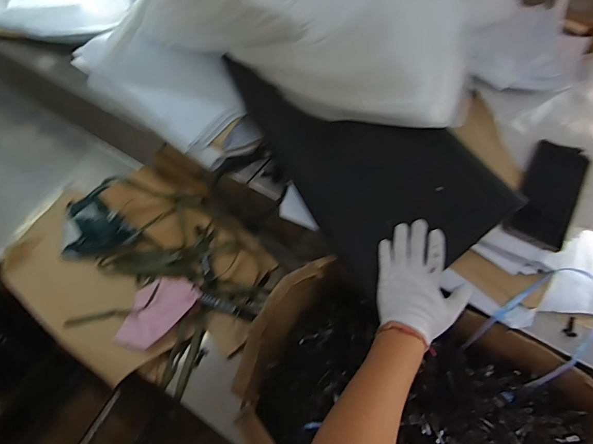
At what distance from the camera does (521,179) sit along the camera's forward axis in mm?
545

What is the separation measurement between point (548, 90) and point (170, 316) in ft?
2.172

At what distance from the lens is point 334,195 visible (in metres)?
0.562

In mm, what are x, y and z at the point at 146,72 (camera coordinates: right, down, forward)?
(-254, -253, 644)

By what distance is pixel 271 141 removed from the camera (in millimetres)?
629

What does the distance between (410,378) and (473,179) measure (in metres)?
0.284

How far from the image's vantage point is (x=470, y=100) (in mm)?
565

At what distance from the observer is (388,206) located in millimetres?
617

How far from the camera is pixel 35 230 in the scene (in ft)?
2.243

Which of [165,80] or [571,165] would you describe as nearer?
[571,165]

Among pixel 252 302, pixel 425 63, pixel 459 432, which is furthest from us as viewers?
pixel 252 302

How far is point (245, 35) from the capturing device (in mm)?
602

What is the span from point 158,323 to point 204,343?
0.251ft

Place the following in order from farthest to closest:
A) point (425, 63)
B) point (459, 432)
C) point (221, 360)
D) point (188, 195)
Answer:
point (188, 195) → point (221, 360) → point (425, 63) → point (459, 432)

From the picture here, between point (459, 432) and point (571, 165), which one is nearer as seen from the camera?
point (459, 432)

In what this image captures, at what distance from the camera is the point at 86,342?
58.9cm

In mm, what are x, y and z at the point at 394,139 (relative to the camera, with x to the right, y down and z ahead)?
(148, -125, 584)

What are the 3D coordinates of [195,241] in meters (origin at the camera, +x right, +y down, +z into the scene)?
(-0.181, 0.034, 0.682)

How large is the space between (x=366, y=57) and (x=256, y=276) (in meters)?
0.394

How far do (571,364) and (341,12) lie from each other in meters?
0.567

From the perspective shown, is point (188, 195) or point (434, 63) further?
point (188, 195)

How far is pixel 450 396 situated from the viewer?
493 mm

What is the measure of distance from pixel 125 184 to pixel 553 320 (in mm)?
714
